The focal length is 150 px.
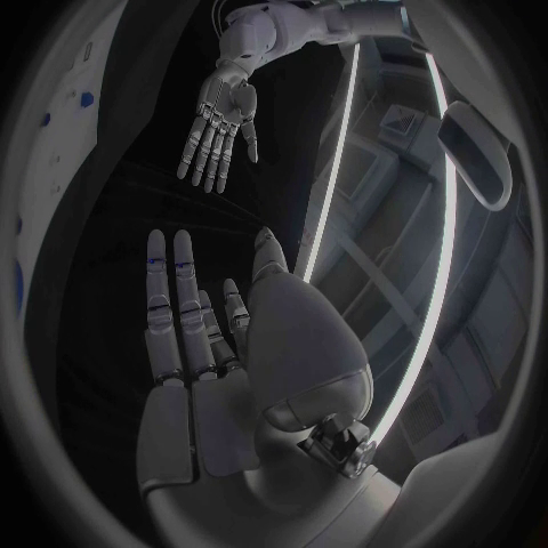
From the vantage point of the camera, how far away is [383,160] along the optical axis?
5.397 feet

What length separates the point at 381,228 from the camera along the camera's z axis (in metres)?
1.676

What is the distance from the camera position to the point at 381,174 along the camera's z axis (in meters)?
1.674

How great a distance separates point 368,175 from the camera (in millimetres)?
1816

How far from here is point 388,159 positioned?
158.3 cm
